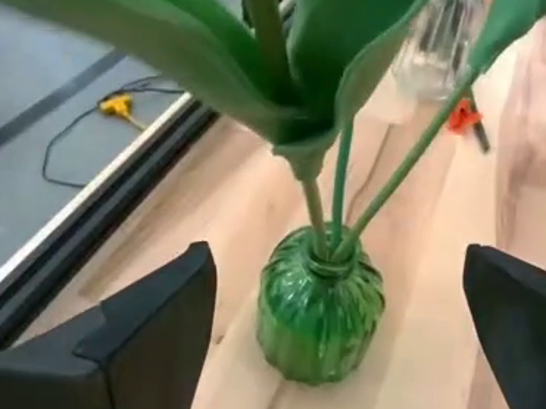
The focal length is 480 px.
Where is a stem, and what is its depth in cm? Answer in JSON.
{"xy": [418, 147], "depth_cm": 18.3}
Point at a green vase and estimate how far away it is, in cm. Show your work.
Pixel: (320, 306)
Endpoints: (260, 290), (374, 328)
Span in pixels = sqrt((374 - 260)^2 + (328 - 290)^2) = 120 px
Actual span: about 5.8 cm
Depth = focal length * actual span / span in pixels = 480 * 5.8 / 120 = 23.2 cm
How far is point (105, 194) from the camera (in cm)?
30.2
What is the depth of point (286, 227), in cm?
31.6
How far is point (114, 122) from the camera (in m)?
1.641
